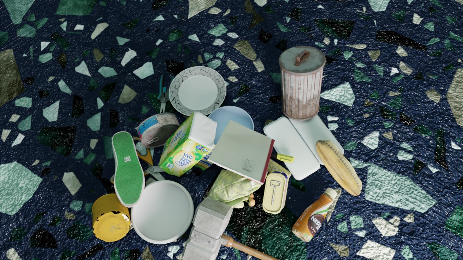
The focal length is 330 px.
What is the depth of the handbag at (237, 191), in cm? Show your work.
Edges: (213, 182), (252, 198)
Physical size parallel to the image plane ~ 11.5 cm
Apparent size = sqrt((252 - 213)**2 + (198 - 182)**2) = 42 px
Distance from the camera = focal length * physical size / apparent size = 330 * 11.5 / 42 = 90.4 cm
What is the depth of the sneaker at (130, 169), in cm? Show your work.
Edges: (126, 131), (130, 207)
Physical size parallel to the image plane ~ 22.5 cm
Apparent size = sqrt((130 - 126)**2 + (207 - 131)**2) = 76 px
Distance from the camera = focal length * physical size / apparent size = 330 * 22.5 / 76 = 97.7 cm
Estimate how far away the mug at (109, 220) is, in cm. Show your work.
Edges: (111, 193), (111, 242)
Physical size parallel to the image plane ~ 13.5 cm
Apparent size = 242 - 193 = 49 px
Distance from the camera = focal length * physical size / apparent size = 330 * 13.5 / 49 = 90.9 cm
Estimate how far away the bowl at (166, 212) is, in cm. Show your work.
Edges: (162, 180), (162, 244)
Physical size parallel to the image plane ~ 18.4 cm
Apparent size = 244 - 180 = 64 px
Distance from the camera = focal length * physical size / apparent size = 330 * 18.4 / 64 = 94.9 cm
